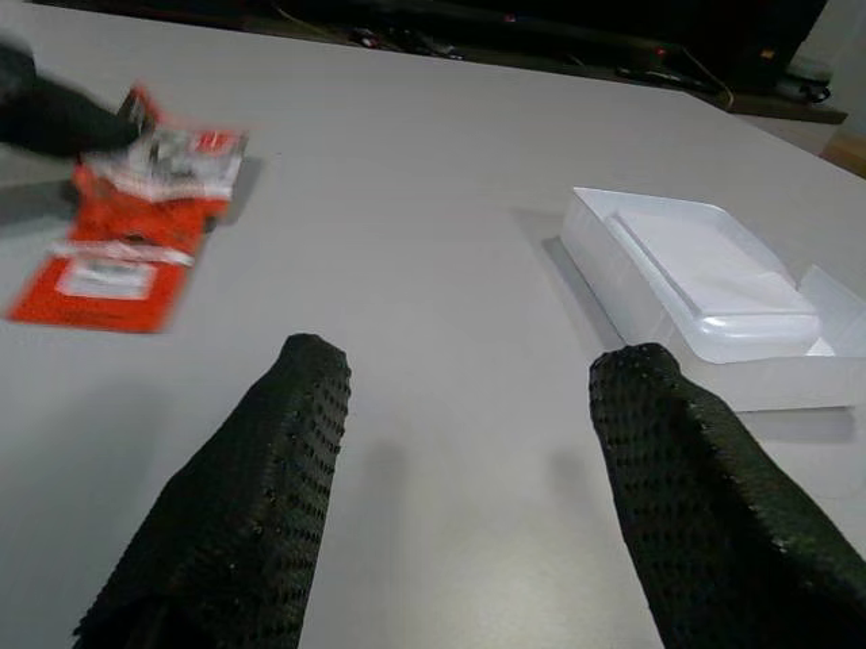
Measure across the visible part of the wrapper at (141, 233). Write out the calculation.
Actual span ~ 5.7 cm
Opposite edges: (78, 204), (196, 259)
Span in the image = sqrt((196 - 78)**2 + (259 - 204)**2) = 130 px
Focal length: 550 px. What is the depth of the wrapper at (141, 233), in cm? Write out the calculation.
Depth = focal length * actual span / span in the image = 550 * 5.7 / 130 = 24.1 cm
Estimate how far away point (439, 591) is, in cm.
13.7
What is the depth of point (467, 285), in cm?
25.3
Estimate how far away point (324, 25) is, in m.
1.095
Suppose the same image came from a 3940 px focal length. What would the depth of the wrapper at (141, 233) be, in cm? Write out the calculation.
Depth = focal length * actual span / span in the image = 3940 * 5.7 / 130 = 172.8 cm
